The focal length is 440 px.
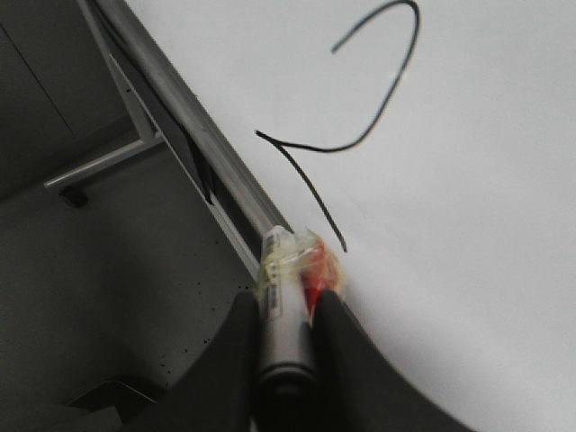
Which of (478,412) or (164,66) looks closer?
(478,412)

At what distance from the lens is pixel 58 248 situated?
4.018ft

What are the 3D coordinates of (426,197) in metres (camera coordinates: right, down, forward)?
(0.062, -0.004, 0.204)

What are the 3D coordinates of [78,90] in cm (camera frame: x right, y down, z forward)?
(-52.2, -28.5, 109.1)

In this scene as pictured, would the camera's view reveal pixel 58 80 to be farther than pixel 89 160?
No

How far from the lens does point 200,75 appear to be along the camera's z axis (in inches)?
11.80

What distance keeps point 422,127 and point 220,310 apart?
1.020 meters

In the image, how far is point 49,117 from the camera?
1.117 m

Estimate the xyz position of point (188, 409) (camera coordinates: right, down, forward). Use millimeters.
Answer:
(-15, 30, 66)

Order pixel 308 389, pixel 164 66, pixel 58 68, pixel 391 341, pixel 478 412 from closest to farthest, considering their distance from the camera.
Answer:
pixel 308 389 < pixel 478 412 < pixel 391 341 < pixel 164 66 < pixel 58 68

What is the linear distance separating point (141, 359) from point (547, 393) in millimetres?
1064

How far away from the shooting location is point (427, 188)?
0.204 metres

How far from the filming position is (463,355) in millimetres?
197

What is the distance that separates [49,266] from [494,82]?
1274 mm

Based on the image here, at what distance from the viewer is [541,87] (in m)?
0.174

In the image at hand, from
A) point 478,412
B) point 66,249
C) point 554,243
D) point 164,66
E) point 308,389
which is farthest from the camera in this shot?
point 66,249

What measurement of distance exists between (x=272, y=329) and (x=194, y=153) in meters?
0.239

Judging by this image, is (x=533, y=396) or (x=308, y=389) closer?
(x=308, y=389)

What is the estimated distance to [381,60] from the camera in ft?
0.709

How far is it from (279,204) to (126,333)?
1001mm

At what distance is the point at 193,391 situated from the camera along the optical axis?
0.071 meters

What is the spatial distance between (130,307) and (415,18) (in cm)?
111.4

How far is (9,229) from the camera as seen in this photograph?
1249 mm
